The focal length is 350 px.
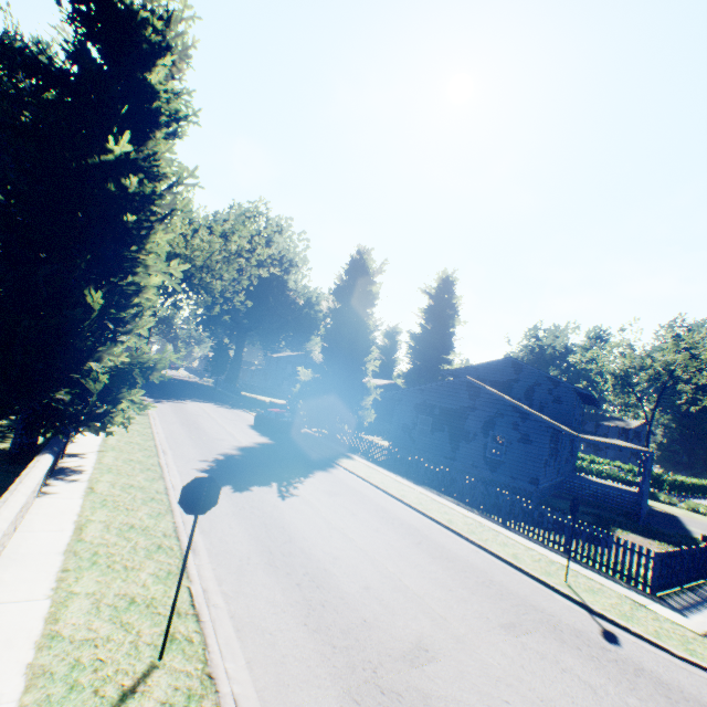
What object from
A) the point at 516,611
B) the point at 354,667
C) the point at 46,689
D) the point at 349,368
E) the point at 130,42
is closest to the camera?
the point at 46,689

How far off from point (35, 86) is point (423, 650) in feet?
57.1

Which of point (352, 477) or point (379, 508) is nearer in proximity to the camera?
point (379, 508)

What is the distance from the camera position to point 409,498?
15.1m

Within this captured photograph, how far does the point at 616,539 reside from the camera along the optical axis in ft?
37.5

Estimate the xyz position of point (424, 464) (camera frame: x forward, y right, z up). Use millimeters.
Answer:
(18891, 3808, -5933)

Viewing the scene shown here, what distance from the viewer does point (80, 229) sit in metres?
10.7

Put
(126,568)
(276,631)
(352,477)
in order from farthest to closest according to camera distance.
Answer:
(352,477) > (126,568) > (276,631)

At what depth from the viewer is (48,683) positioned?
13.0 ft

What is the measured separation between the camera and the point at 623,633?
26.1ft

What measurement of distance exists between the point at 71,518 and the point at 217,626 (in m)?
4.47

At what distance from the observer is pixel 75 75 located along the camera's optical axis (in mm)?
10727

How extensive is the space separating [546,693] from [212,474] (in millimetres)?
11092

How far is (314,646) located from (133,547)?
161 inches

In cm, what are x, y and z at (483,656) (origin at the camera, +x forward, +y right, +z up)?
(613, 225, -526)

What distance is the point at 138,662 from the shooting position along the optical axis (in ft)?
14.6

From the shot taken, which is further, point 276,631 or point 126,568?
point 126,568

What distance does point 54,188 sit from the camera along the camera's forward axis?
957 centimetres

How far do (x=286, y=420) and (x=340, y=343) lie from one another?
7002 mm

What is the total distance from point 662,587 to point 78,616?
15.0 metres

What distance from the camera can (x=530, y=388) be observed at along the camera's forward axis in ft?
101

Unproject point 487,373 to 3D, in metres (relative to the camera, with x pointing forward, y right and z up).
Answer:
(33.12, 12.58, -1.92)
